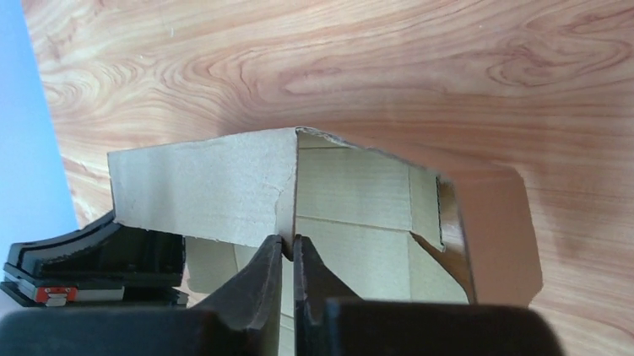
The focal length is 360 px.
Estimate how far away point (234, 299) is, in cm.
8.2
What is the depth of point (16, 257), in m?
0.21
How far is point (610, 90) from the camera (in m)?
0.13
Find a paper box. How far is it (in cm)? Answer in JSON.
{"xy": [231, 189], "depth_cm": 16.2}
